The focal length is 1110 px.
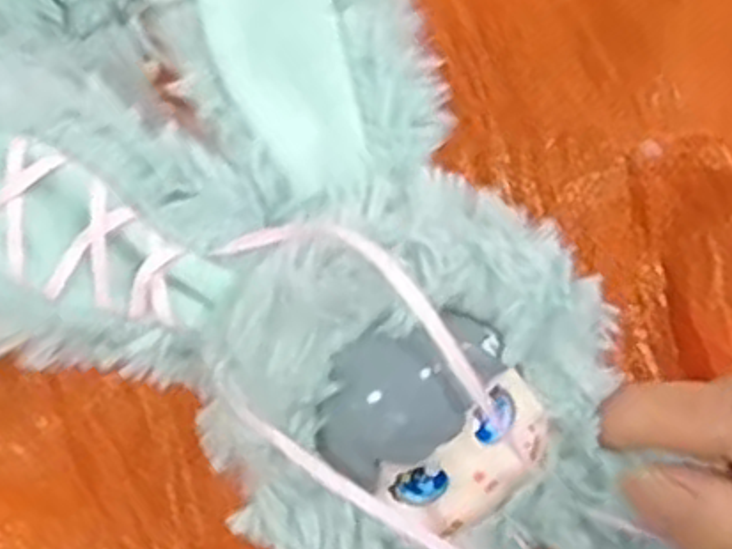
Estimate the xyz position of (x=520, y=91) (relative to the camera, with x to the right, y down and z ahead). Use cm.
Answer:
(5.4, -6.4, 39.6)

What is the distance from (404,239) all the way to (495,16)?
0.200 meters

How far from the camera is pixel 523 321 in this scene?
9.88 inches

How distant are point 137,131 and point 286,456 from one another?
0.281ft

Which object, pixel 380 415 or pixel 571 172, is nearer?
pixel 380 415

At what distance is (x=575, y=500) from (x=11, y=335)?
142mm

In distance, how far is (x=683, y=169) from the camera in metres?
0.381

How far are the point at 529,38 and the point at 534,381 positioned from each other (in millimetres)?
189

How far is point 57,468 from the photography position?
0.363 meters

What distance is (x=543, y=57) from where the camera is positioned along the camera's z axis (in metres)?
0.407

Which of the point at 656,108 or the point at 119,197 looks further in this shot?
the point at 656,108

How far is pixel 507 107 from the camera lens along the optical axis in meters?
0.392

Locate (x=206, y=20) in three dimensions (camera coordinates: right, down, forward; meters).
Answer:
(-0.039, -0.061, 0.275)

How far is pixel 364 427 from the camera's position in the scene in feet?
0.810

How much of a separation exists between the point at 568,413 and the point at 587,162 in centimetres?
14.2

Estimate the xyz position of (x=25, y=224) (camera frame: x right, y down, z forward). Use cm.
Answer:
(-7.9, -1.1, 26.0)

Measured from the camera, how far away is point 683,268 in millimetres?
387

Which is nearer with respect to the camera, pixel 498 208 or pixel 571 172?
pixel 498 208

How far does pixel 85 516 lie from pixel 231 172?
0.158 metres

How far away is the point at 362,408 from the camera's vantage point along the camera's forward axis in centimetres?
24.7

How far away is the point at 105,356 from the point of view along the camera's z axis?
0.268 m
